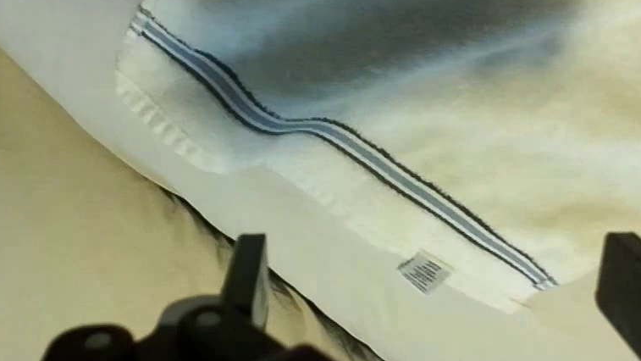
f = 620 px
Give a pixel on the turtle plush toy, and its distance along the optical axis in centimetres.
not in the image
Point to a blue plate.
blue plate not visible
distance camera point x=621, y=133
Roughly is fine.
32 centimetres
